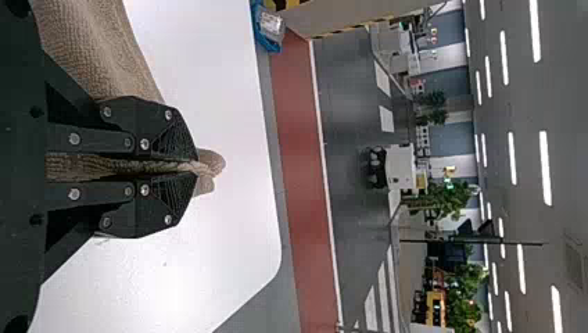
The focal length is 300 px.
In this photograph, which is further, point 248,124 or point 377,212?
point 377,212

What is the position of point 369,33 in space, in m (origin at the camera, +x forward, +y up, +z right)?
(6.164, 2.698, 1.460)

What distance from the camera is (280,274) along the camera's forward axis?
2.072 m

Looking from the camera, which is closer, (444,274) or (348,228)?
(348,228)

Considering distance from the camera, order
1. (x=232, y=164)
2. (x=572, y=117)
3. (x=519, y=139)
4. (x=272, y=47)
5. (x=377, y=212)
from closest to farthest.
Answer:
1. (x=232, y=164)
2. (x=272, y=47)
3. (x=572, y=117)
4. (x=377, y=212)
5. (x=519, y=139)

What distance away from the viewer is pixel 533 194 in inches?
229.58

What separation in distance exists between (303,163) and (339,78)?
1.714 m

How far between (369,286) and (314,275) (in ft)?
6.891

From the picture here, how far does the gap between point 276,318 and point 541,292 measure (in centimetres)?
630.4

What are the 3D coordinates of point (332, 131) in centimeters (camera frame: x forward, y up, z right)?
(339.8, 38.4, 37.8)

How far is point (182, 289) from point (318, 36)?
2850 mm

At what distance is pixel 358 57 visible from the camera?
5049mm

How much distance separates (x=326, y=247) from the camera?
9.611 feet

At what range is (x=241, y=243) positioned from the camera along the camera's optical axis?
0.393 m

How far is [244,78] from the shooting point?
434 millimetres

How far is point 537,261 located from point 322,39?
239.60 inches

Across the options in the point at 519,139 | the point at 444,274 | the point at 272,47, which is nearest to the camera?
the point at 272,47

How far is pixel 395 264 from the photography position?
626.6 cm

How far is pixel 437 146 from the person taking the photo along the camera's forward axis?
1373.5 cm

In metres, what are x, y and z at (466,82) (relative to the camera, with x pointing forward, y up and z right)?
(12.641, 3.497, 7.107)

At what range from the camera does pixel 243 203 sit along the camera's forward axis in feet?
1.327

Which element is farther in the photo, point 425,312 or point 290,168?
point 425,312

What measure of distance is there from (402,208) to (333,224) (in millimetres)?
5396
